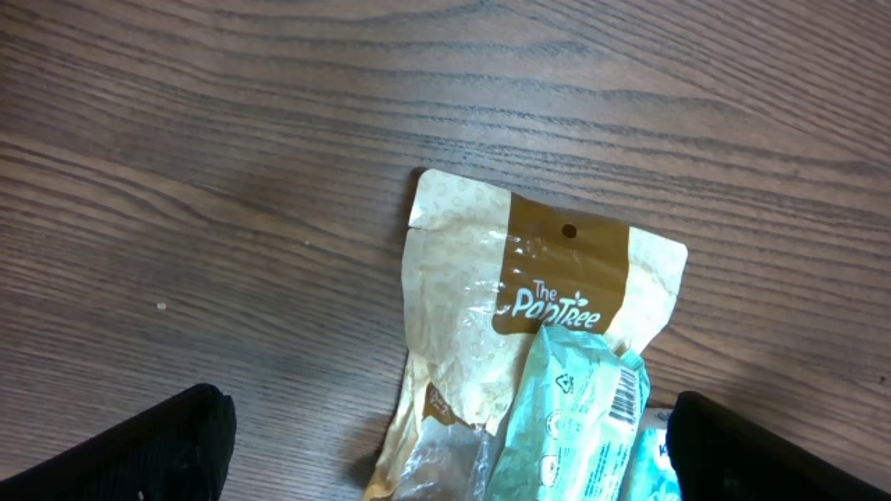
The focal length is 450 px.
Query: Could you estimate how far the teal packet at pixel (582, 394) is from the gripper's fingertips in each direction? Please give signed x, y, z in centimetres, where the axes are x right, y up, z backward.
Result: (6.1, -3.0, -10.6)
